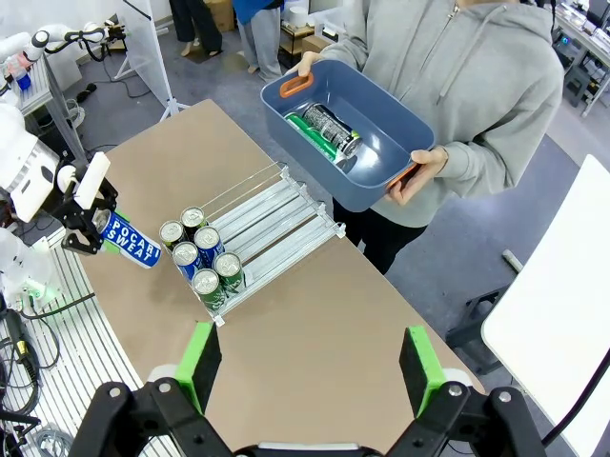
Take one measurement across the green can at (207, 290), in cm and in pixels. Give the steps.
Physical size ≈ 4.8 cm
Opposite edges: (199, 296), (220, 282)
Size in pixels = √((220 − 199)² + (296 − 282)²) = 25 px
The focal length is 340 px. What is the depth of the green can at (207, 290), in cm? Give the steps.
Depth = focal length × physical size ÷ size in pixels = 340 × 4.8 ÷ 25 = 65.3 cm
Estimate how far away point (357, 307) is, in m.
0.765
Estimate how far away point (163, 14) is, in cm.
278.9
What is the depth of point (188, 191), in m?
0.885
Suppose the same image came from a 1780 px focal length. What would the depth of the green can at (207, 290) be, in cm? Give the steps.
Depth = focal length × physical size ÷ size in pixels = 1780 × 4.8 ÷ 25 = 341.8 cm
